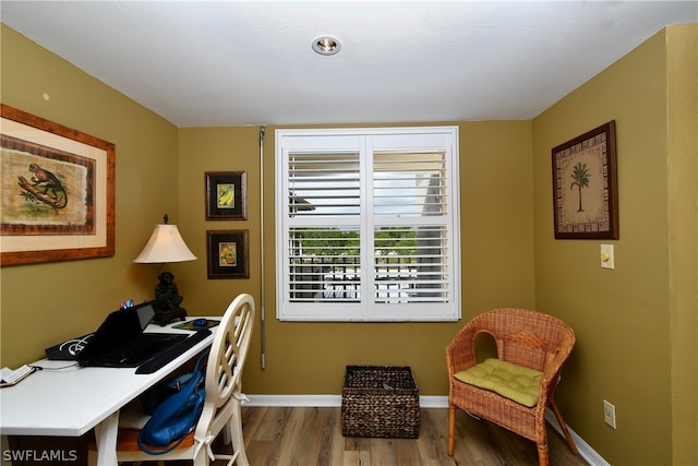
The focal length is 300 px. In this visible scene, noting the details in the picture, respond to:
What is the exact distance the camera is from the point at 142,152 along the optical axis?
210cm

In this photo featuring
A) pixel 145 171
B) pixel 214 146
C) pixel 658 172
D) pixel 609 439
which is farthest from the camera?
pixel 214 146

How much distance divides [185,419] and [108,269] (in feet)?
3.46

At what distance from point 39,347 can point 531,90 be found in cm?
303

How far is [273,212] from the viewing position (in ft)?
8.13

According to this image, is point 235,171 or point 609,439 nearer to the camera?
point 609,439

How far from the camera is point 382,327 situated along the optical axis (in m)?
2.44

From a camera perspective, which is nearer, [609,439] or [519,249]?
[609,439]

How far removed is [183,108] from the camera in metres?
2.17

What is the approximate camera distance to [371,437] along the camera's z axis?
2027 millimetres

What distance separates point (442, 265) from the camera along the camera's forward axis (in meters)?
2.38

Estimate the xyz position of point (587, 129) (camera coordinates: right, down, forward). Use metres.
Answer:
(1.43, -0.62, 1.80)

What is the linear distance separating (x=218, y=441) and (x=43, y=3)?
8.07 ft

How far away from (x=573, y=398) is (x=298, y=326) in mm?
1969

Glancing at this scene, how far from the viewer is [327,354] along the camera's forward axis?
96.4 inches

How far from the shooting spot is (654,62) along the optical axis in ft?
4.55

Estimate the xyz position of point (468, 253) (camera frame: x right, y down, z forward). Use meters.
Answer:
(0.96, 0.17, 2.41)

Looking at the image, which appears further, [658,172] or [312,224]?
[312,224]

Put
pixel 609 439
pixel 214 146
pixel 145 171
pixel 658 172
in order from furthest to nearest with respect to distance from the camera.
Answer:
pixel 214 146, pixel 145 171, pixel 609 439, pixel 658 172

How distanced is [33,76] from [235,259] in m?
1.53

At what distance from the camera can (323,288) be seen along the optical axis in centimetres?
243

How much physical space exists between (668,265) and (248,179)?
8.57ft

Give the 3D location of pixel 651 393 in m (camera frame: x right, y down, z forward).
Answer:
(1.44, 0.76, 1.43)
